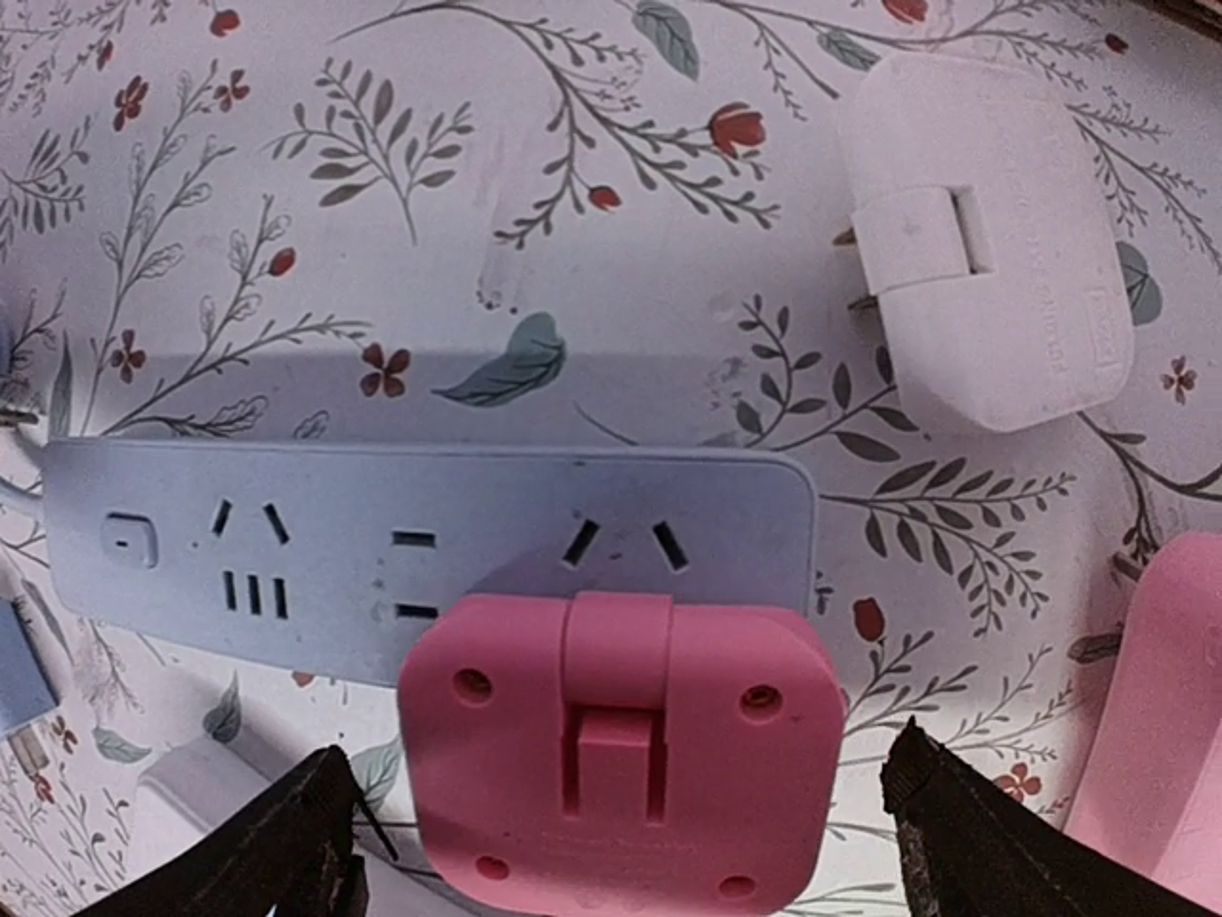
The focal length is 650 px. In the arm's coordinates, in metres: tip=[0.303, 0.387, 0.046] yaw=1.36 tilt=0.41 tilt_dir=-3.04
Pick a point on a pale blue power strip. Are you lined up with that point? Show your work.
Pale blue power strip: pixel (268, 554)
Spot straight below the gripper: (622, 787)
Error right in the picture ≈ -0.066 m
Error up in the picture ≈ 0.035 m
Picture right, in the arm's axes = (cos(yaw), sin(yaw)) = (cos(1.36), sin(1.36)) = (0.209, 0.978)
Picture up, in the arm's axes = (-sin(yaw), cos(yaw)) = (-0.978, 0.209)
Move = error right · picture right + error up · picture up = -0.066 · (0.209, 0.978) + 0.035 · (-0.978, 0.209) = (-0.048, -0.057) m
New position = tip + move = (0.303, 0.387) + (-0.048, -0.057) = (0.255, 0.330) m
Length of the move = √((-0.048)² + (-0.057)²) = 0.075 m
Lined up (within 0.02 m)? 0.075 ≥ 0.02, so no
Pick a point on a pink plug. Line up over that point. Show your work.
Pink plug: pixel (621, 755)
Spot straight below the gripper: (622, 787)
Error right in the picture ≈ 0.002 m
Error up in the picture ≈ 0.011 m
Picture right, in the arm's axes = (cos(yaw), sin(yaw)) = (cos(1.36), sin(1.36)) = (0.209, 0.978)
Picture up, in the arm's axes = (-sin(yaw), cos(yaw)) = (-0.978, 0.209)
Move = error right · picture right + error up · picture up = 0.002 · (0.209, 0.978) + 0.011 · (-0.978, 0.209) = (-0.010, 0.004) m
New position = tip + move = (0.303, 0.387) + (-0.010, 0.004) = (0.293, 0.391) m
Length of the move = √((-0.010)² + 0.004²) = 0.011 m
Lined up before moving (within 0.02 m)? 0.011 < 0.02, so yes
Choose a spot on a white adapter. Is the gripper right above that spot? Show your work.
White adapter: pixel (984, 268)
Spot straight below the gripper: (622, 787)
Error right in the picture ≈ 0.060 m
Error up in the picture ≈ 0.080 m
Picture right, in the arm's axes = (cos(yaw), sin(yaw)) = (cos(1.36), sin(1.36)) = (0.209, 0.978)
Picture up, in the arm's axes = (-sin(yaw), cos(yaw)) = (-0.978, 0.209)
Move = error right · picture right + error up · picture up = 0.060 · (0.209, 0.978) + 0.080 · (-0.978, 0.209) = (-0.066, 0.075) m
New position = tip + move = (0.303, 0.387) + (-0.066, 0.075) = (0.237, 0.462) m
Length of the move = √((-0.066)² + 0.075²) = 0.100 m
Lined up (within 0.02 m)? 0.100 ≥ 0.02, so no
